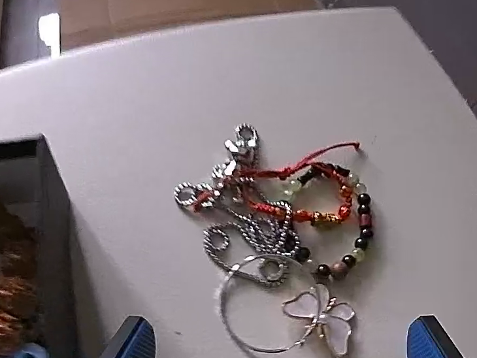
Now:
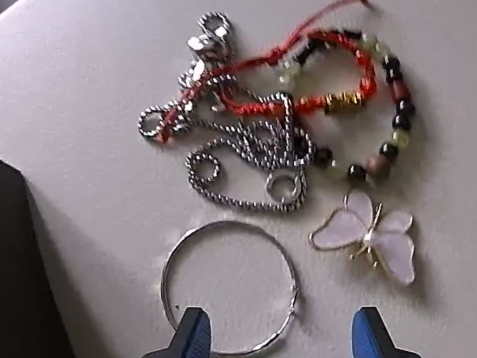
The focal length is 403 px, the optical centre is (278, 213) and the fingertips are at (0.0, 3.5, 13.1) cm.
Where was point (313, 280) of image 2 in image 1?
[277, 336]
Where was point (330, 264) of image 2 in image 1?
[291, 328]
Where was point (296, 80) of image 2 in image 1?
[296, 194]
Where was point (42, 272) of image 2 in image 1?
[69, 280]
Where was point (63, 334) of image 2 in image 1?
[77, 332]
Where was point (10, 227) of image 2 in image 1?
[60, 236]
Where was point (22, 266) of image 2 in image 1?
[61, 271]
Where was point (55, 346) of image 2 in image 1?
[74, 339]
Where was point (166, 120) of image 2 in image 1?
[198, 198]
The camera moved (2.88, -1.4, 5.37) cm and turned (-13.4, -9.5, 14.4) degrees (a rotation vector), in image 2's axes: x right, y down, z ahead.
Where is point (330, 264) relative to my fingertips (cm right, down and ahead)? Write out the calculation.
In image 1: (291, 328)
Lens distortion: too large to triangulate
Depth by eye ≈ 14.5 cm
Right of the camera = (x - centre x) × depth / focal length = (330 - 278) × 14.5 / 403 = 1.9 cm
Down from the camera = (y - centre y) × depth / focal length = (264 - 213) × 14.5 / 403 = 1.8 cm
From the fingertips = (right, down, depth) - fingertips = (1.9, 1.8, 14.5) - (0.0, 3.5, 13.1) = (1.9, -1.7, 1.4) cm
If I closed now, would that point be between the fingertips? no
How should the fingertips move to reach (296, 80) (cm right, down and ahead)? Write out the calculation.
In image 1: (296, 194)
Lens distortion: small
Without the rotation = (296, 194) rotated by (13.4, 9.5, -14.4) degrees = (348, 83)
Disparity in x = 348 - 296 = 52 px
Pixels from centre = 348 - 278 = 70 px
Depth = (focal length × move right - pixels from centre × move ahead) / disparity = (403 × 2.88 - 70 × 5.37) / 52 = (1160.64 - 375.9) / 52 = 784.74 / 52 = 15.1 cm
Right of the camera ≈ 0.7 cm
Down from the camera ≈ -5.2 cm
From the fingertips = (right, down, depth) - fingertips = (0.7, -5.2, 15.1) - (0.0, 3.5, 13.1) = (0.7, -8.7, 2.0) cm
If I closed now, would that point be between the fingertips? no
